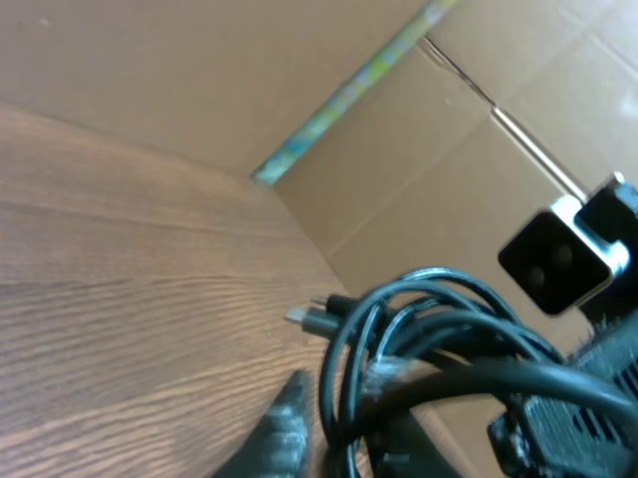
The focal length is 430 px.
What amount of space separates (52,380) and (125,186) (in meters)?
0.294

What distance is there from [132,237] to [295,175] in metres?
0.501

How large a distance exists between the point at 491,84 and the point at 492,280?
14.10 inches

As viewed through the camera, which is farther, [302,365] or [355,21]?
[355,21]

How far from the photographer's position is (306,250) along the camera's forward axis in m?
0.864

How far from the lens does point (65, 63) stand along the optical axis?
1.677ft

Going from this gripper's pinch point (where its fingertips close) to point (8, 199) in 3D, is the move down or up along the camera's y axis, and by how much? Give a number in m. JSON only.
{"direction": "up", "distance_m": 0.070}

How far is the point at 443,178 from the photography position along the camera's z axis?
2.627 feet

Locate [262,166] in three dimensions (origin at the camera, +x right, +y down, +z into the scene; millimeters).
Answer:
(-117, -152, 915)

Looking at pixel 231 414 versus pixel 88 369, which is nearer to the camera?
pixel 88 369

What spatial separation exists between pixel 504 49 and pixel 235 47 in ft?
1.571

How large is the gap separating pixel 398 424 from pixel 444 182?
0.774m

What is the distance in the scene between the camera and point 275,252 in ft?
2.478

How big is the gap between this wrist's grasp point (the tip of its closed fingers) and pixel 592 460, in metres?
0.073

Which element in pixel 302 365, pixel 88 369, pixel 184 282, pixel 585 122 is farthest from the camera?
pixel 585 122

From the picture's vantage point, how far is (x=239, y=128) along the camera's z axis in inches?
30.40

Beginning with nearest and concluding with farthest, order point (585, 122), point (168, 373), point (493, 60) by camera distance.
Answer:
point (168, 373)
point (585, 122)
point (493, 60)

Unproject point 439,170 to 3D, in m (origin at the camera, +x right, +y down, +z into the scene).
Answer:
(0.228, -0.130, 0.806)

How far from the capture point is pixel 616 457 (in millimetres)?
110

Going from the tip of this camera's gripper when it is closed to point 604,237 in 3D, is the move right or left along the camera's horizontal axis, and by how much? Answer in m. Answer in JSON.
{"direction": "right", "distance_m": 0.116}

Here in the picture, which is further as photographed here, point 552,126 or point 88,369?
point 552,126

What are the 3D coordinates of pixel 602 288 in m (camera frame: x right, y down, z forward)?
(0.129, 0.023, 0.186)

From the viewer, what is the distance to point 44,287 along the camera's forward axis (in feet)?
1.236

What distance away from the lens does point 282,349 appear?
567 mm

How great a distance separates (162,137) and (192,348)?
1.228 feet

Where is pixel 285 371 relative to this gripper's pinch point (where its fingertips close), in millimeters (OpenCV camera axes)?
(-46, 130, 442)

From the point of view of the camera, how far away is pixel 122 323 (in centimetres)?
40.9
